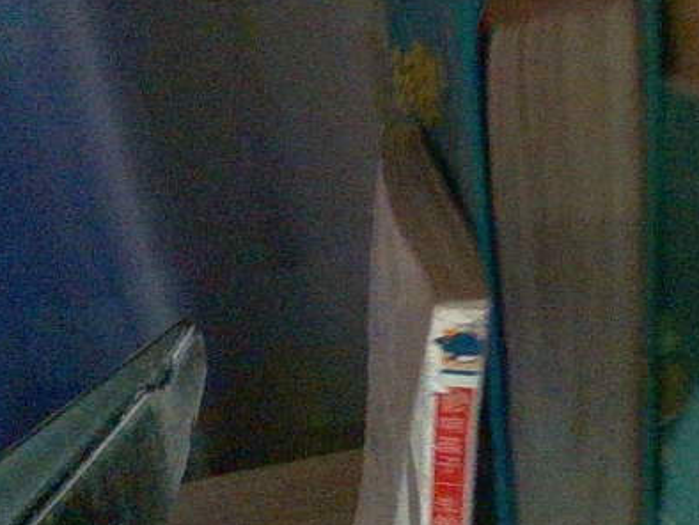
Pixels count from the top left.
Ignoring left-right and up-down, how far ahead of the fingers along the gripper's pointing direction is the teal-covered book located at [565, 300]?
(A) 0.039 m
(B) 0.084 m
B
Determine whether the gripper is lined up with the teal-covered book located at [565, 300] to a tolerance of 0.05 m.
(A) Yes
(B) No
B
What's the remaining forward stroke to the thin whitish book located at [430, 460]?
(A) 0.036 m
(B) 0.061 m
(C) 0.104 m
B
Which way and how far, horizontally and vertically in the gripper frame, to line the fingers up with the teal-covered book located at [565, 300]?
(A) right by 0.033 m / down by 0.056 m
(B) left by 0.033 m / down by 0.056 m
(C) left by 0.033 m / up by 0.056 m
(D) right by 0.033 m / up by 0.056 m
A
